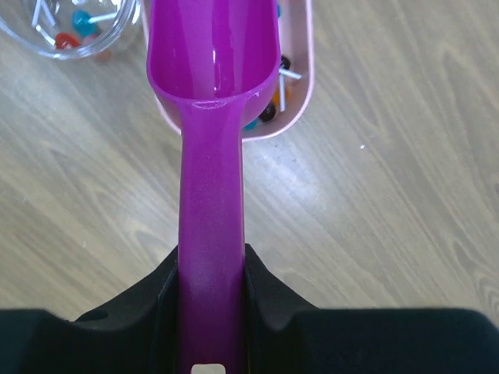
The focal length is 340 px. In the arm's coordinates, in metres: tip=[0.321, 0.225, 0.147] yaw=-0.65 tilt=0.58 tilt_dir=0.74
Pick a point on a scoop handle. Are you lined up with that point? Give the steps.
Scoop handle: at (211, 237)
Where the gripper would land: (214, 250)
Error right in the image ≈ -0.004 m
Error up in the image ≈ 0.021 m
Image right, in the arm's axes = (cos(yaw), sin(yaw)) = (cos(-0.65), sin(-0.65)) = (0.796, -0.605)
Image up, in the arm's axes = (-sin(yaw), cos(yaw)) = (0.605, 0.796)
Move = error right × image right + error up × image up = -0.004 × (0.796, -0.605) + 0.021 × (0.605, 0.796) = (0.010, 0.019) m
Target = tip + move = (0.321, 0.225) + (0.010, 0.019) = (0.331, 0.244) m
Length of the move = √(0.010² + 0.019²) = 0.021 m
Lined up (within 0.02 m)? 0.021 ≥ 0.02, so no
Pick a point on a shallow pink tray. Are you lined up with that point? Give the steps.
Shallow pink tray: at (295, 20)
Where the gripper would land: (214, 250)
Error right in the image ≈ 0.068 m
Error up in the image ≈ 0.117 m
Image right, in the arm's axes = (cos(yaw), sin(yaw)) = (cos(-0.65), sin(-0.65)) = (0.796, -0.605)
Image up, in the arm's axes = (-sin(yaw), cos(yaw)) = (0.605, 0.796)
Move = error right × image right + error up × image up = 0.068 × (0.796, -0.605) + 0.117 × (0.605, 0.796) = (0.125, 0.052) m
Target = tip + move = (0.321, 0.225) + (0.125, 0.052) = (0.446, 0.277) m
Length of the move = √(0.125² + 0.052²) = 0.135 m
Lined up (within 0.02 m)? 0.135 ≥ 0.02, so no
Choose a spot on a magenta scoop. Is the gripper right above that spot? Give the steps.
Magenta scoop: at (214, 54)
Where the gripper would land: (214, 250)
Error right in the image ≈ 0.005 m
Error up in the image ≈ 0.084 m
Image right, in the arm's axes = (cos(yaw), sin(yaw)) = (cos(-0.65), sin(-0.65)) = (0.796, -0.605)
Image up, in the arm's axes = (-sin(yaw), cos(yaw)) = (0.605, 0.796)
Move = error right × image right + error up × image up = 0.005 × (0.796, -0.605) + 0.084 × (0.605, 0.796) = (0.055, 0.064) m
Target = tip + move = (0.321, 0.225) + (0.055, 0.064) = (0.376, 0.289) m
Length of the move = √(0.055² + 0.064²) = 0.084 m
Lined up (within 0.02 m)? 0.084 ≥ 0.02, so no
